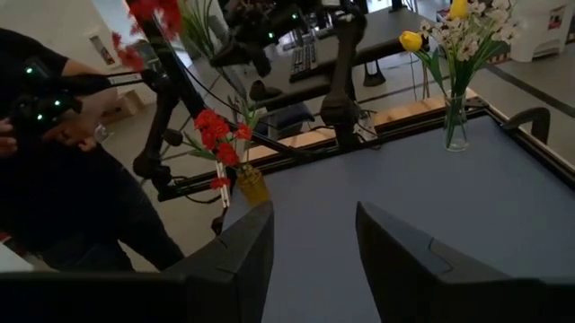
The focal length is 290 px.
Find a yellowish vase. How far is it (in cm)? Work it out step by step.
Pixel: (250, 178)
Edge pixels: (241, 189), (263, 178)
Span in pixels = √((263 − 241)² + (189 − 178)²) = 25 px
True span ≈ 6.5 cm
Depth = focal length × true span ÷ span in pixels = 290 × 6.5 ÷ 25 = 75.4 cm
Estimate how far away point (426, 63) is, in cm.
61.1
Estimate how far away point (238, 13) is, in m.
0.534
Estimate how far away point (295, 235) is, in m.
0.652
